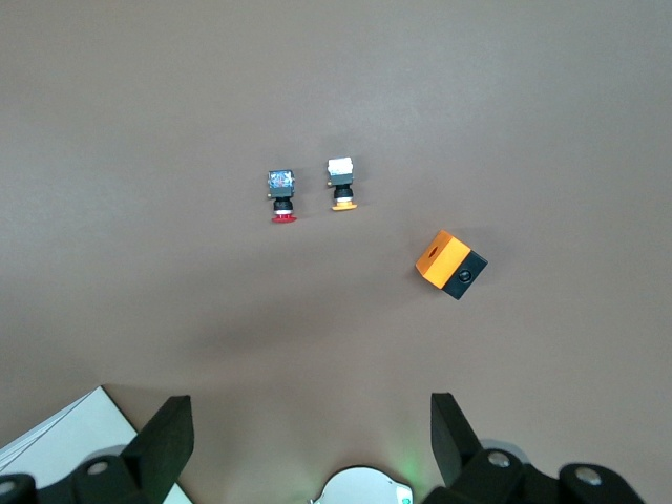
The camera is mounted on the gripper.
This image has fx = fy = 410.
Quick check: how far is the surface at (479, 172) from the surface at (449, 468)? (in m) The distance is about 0.563 meters.
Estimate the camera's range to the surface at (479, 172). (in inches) Roughly 24.5 inches from the viewpoint.
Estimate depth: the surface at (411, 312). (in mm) 672 millimeters or so.
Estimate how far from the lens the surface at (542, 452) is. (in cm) Roughly 72.1 centimeters.
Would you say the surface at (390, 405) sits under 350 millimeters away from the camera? No
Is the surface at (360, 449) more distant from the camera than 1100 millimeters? No
